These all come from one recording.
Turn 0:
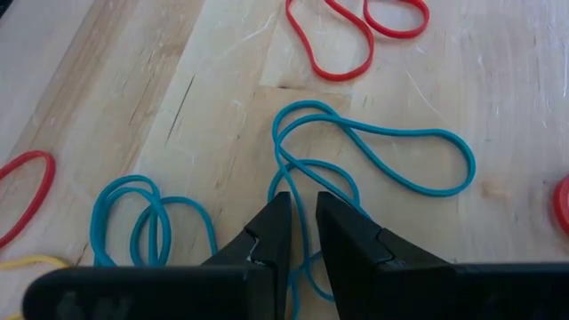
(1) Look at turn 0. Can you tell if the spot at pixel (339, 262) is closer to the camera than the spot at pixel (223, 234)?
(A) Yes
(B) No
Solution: A
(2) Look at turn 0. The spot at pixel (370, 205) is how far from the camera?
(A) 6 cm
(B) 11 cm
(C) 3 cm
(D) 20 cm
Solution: B
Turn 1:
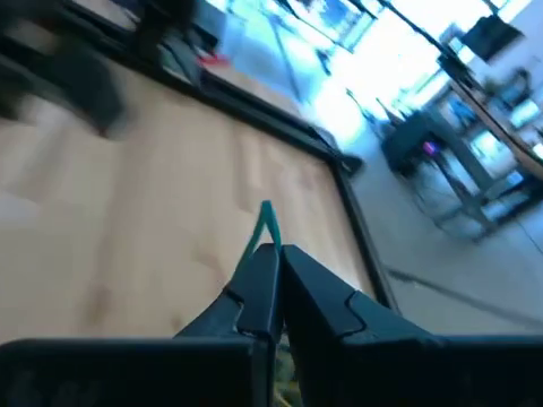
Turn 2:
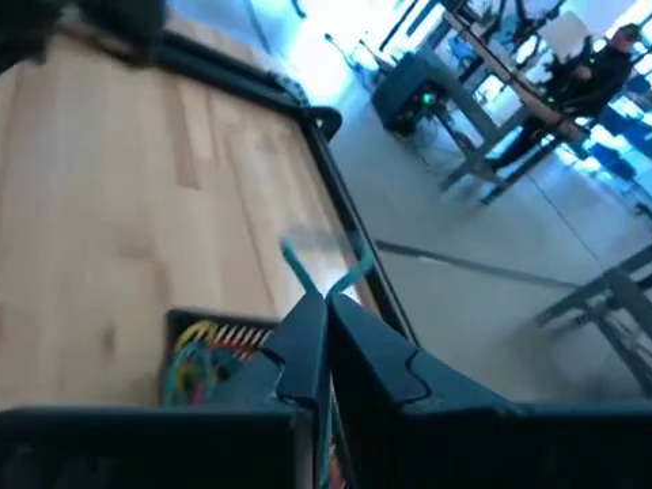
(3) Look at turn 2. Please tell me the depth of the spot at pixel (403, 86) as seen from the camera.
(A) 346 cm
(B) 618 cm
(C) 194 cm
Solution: A
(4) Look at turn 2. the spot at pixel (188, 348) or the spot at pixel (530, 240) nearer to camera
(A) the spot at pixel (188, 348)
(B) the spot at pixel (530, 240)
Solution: A
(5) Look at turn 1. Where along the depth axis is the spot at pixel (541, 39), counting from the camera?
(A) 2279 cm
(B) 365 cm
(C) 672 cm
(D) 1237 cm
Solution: B
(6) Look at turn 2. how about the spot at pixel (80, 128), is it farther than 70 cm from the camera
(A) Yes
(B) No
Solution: B
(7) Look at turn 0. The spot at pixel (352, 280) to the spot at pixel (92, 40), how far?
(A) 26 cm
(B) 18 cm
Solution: B
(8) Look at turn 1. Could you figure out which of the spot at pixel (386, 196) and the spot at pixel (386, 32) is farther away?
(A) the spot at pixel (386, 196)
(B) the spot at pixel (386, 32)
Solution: B
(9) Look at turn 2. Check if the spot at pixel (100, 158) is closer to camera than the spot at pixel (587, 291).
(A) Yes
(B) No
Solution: A
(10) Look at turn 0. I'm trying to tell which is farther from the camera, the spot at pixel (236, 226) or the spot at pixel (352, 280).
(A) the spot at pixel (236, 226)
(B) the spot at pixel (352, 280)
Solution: A
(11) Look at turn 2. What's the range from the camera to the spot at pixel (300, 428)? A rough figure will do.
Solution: 3 cm
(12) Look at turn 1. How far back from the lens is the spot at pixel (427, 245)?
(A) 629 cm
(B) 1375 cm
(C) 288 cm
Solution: C
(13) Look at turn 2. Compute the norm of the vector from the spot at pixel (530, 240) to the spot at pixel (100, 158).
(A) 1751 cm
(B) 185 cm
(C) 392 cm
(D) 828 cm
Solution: C
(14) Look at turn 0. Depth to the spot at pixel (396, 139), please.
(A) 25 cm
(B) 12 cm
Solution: B
